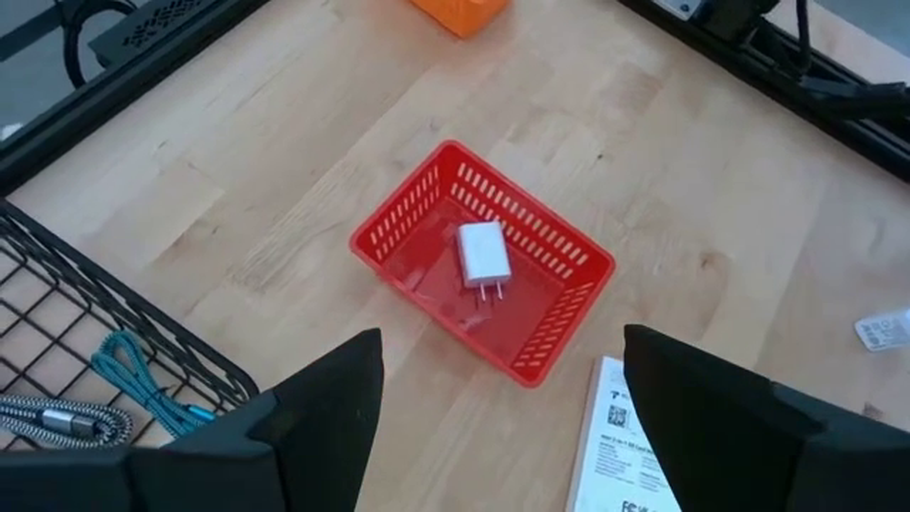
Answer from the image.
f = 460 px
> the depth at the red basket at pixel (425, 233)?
36.7 centimetres
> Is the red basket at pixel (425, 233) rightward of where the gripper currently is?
no
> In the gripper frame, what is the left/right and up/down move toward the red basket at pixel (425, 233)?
3.7 centimetres to the left, 5.0 centimetres down
